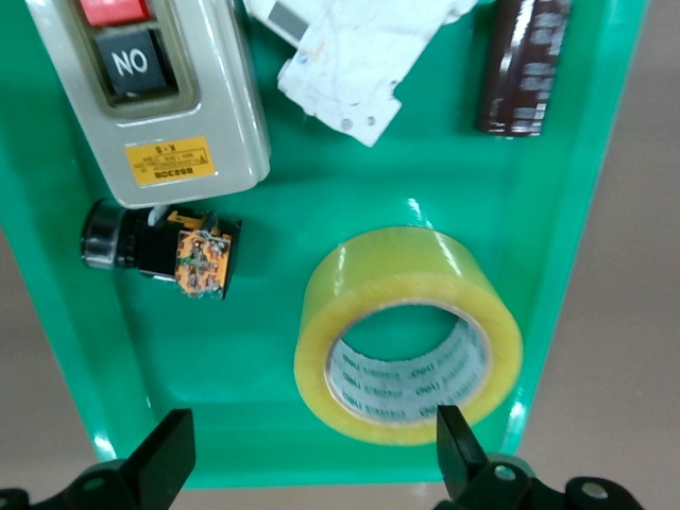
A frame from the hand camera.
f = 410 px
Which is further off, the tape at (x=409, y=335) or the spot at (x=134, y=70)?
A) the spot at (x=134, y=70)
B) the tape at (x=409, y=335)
B
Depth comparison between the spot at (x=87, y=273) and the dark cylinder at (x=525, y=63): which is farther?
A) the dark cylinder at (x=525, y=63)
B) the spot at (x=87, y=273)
B
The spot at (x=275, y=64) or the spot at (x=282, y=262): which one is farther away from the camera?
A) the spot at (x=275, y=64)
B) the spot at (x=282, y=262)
B
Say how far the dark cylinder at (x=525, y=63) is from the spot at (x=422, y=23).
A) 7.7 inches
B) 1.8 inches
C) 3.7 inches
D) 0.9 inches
B
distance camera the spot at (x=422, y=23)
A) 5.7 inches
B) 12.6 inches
A
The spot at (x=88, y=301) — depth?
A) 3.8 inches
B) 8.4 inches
B
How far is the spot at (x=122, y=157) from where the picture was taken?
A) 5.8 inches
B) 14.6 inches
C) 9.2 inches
A
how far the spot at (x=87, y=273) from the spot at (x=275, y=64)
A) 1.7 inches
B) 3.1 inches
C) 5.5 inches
C
